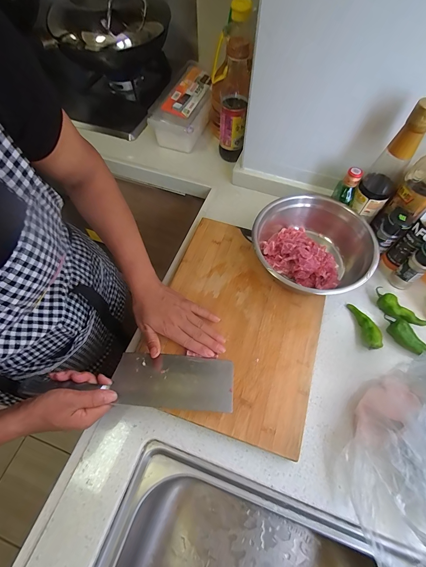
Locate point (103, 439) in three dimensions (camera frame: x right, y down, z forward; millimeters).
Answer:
(-163, 232, 412)

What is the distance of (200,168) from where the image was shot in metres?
0.712

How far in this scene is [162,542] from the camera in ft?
1.666

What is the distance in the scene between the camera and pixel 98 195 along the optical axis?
0.407 m

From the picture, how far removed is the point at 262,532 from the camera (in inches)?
20.35

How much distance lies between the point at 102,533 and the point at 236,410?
0.766ft

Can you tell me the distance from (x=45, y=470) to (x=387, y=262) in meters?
1.413

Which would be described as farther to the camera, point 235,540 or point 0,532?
point 0,532

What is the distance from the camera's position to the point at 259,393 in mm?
425

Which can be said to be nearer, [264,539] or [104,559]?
[104,559]

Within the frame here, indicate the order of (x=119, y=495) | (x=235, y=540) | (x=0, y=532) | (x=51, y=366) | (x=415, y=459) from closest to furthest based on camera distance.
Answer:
(x=415, y=459)
(x=119, y=495)
(x=51, y=366)
(x=235, y=540)
(x=0, y=532)

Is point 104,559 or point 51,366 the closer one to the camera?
point 104,559

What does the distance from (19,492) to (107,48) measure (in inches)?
60.57

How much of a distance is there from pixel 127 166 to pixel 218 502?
2.589 feet

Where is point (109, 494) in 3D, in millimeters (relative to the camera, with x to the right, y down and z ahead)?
(-144, 293, 382)

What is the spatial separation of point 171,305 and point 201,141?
0.554 meters

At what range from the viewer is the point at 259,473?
391 mm

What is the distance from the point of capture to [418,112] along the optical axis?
1.298 ft

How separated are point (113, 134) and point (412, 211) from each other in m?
0.742

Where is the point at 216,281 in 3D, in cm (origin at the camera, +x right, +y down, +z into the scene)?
(0.6, -0.4, 52.3)

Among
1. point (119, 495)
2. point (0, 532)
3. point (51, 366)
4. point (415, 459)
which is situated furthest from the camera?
point (0, 532)

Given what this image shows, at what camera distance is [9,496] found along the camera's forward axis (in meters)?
1.067

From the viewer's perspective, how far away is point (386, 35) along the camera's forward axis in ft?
1.649
